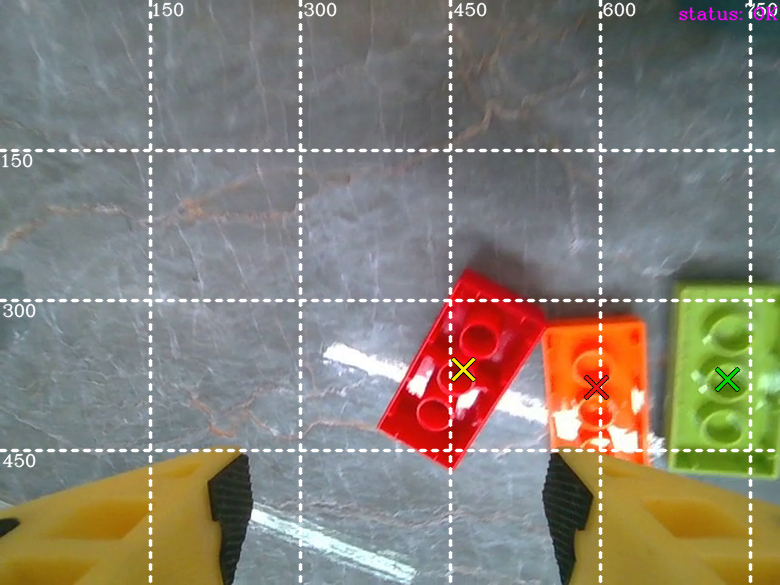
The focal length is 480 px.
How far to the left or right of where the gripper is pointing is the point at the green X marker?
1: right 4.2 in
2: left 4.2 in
1: right 4.2 in
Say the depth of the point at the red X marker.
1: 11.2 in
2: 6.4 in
2: 6.4 in
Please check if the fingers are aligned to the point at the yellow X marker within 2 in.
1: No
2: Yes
2: Yes
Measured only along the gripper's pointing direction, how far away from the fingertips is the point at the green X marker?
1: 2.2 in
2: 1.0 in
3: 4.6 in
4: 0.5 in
1: 2.2 in
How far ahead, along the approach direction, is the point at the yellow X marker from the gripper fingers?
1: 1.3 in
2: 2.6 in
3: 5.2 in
2: 2.6 in
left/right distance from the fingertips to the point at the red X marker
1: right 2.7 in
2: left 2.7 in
1: right 2.7 in
